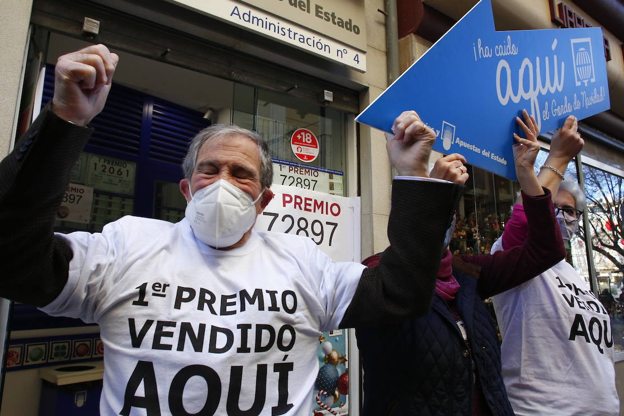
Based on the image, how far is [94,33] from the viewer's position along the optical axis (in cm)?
268

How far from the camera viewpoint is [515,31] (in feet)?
6.96

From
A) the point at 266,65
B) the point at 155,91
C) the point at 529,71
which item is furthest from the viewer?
the point at 155,91

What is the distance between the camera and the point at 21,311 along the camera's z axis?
364 cm

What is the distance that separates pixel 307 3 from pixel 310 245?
281cm

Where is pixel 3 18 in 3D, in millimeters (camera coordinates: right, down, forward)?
(-1670, -1023, 2283)

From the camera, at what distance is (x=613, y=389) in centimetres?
219

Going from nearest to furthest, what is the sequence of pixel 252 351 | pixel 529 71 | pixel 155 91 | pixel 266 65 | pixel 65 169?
pixel 65 169 → pixel 252 351 → pixel 529 71 → pixel 266 65 → pixel 155 91

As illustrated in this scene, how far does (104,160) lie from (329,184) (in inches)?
84.8

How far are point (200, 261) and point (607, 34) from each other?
7488mm

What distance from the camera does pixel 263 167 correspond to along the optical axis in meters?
1.52

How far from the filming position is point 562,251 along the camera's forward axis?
83.7 inches

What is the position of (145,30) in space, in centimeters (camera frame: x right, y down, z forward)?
(-116, -123, 296)

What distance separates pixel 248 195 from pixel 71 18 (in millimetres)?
2121

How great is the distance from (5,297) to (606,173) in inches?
337

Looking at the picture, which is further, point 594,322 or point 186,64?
point 186,64

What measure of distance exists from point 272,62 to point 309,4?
591 mm

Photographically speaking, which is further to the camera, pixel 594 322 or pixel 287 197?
pixel 287 197

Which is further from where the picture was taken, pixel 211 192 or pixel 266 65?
pixel 266 65

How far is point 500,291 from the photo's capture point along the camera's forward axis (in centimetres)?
222

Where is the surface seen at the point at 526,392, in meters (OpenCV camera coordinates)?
(1.02, 0.88, 2.18)

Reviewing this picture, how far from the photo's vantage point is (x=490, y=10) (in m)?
1.97

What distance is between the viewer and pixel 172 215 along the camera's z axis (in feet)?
14.9
